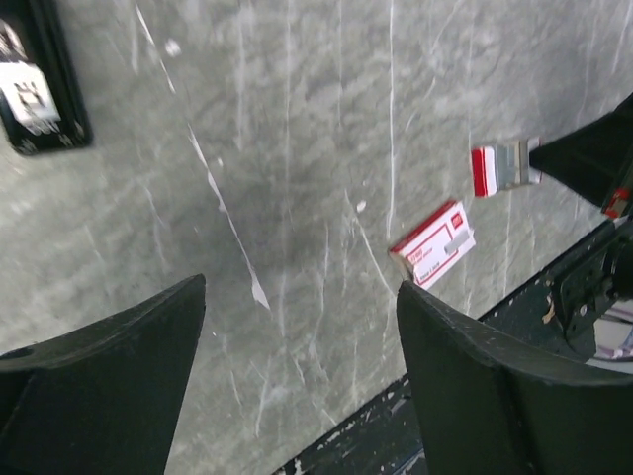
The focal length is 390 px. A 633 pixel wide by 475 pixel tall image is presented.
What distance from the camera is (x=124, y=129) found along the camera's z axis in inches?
7.49

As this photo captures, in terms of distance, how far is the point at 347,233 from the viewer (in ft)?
0.840

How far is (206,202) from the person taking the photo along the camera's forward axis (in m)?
0.212

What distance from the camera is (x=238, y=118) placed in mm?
215

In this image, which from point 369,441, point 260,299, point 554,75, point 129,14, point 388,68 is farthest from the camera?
point 554,75

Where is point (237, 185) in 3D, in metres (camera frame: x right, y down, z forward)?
(-0.044, -0.031, 0.219)

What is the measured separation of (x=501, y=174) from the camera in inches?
12.06

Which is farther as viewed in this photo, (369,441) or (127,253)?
(369,441)

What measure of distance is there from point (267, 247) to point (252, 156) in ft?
0.176

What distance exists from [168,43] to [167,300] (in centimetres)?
14.6

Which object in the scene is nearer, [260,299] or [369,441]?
[260,299]

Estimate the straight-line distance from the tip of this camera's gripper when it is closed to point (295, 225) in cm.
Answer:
9.3

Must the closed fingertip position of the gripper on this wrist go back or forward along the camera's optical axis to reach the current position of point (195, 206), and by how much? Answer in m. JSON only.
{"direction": "forward", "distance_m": 0.061}

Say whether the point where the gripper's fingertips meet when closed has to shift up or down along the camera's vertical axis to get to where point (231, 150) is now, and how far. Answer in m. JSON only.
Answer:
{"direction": "up", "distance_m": 0.067}

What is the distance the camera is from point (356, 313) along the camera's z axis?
266 mm

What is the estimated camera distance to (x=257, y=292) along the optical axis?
0.760ft

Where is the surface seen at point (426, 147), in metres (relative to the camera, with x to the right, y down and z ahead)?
(0.081, -0.066, 0.279)

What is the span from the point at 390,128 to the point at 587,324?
307 millimetres

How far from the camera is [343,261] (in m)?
0.257

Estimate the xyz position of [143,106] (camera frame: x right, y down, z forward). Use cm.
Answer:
(-8.6, -6.7, 19.3)

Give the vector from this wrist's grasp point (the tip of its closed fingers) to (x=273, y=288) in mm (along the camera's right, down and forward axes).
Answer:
(-20, 12, 87)

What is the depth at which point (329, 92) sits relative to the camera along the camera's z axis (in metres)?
0.239

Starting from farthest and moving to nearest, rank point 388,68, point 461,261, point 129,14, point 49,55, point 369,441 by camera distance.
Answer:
point 461,261, point 369,441, point 388,68, point 129,14, point 49,55

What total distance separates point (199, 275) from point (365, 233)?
5.62 inches

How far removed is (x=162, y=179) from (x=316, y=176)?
0.090m

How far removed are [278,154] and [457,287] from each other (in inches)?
7.11

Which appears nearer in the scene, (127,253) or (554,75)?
(127,253)
